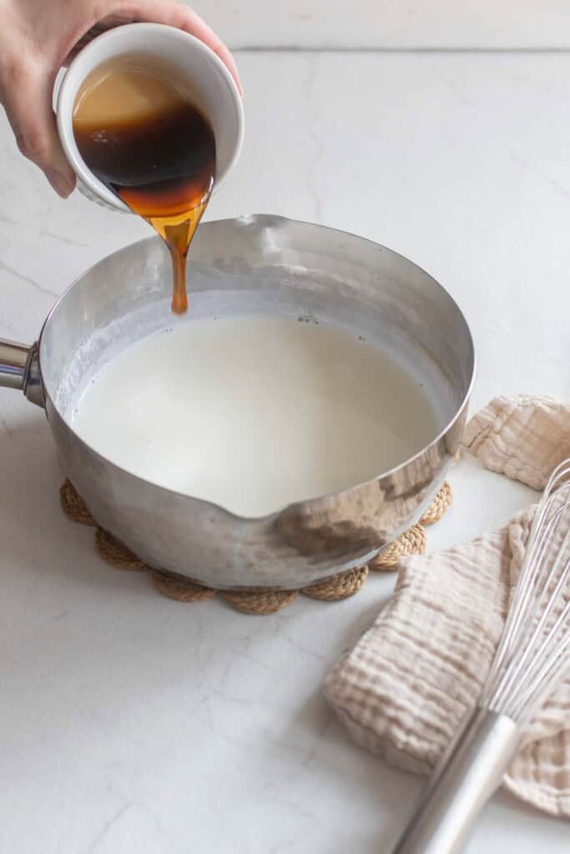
What depth would a depth sensor at the camera report for the woven jute trivet?
~0.745 metres.
The woven jute trivet at x=254, y=596 to the white ceramic bowl at x=188, y=67, how far?
~0.248 metres.
Along the viewing direction, how far away is the white ceramic bowl?
~0.773 metres.
Guess how far the spot at pixel x=51, y=565 is from the lens.
~0.764 metres.
